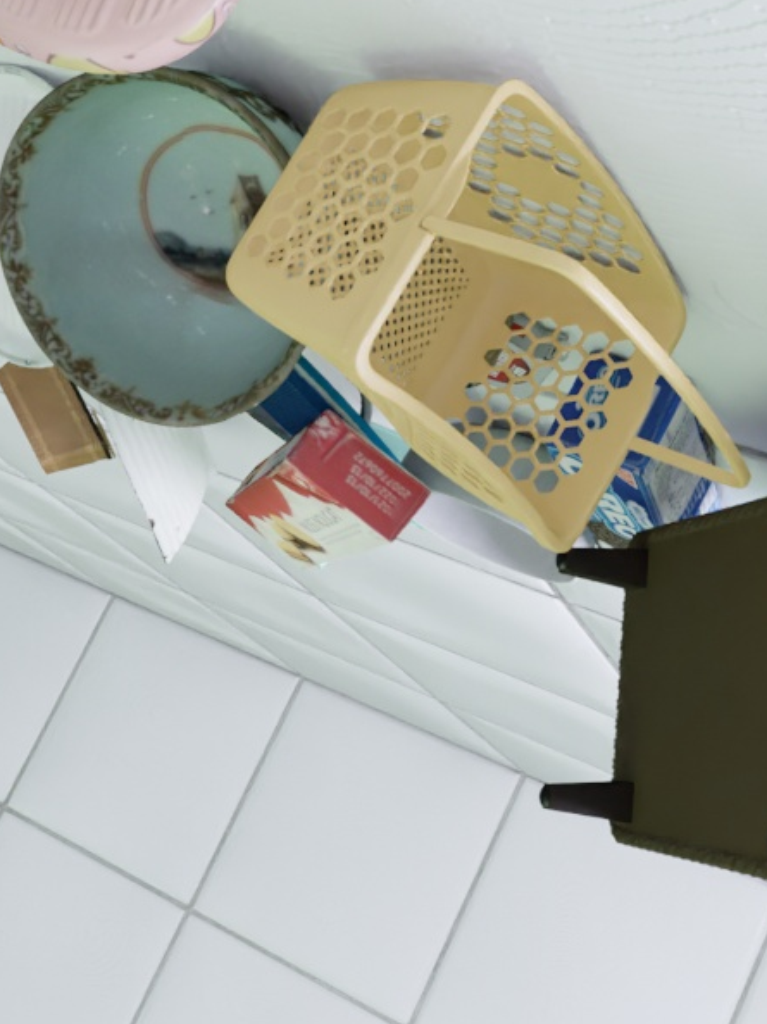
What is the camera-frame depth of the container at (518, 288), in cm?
62.1
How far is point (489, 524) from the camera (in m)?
0.962
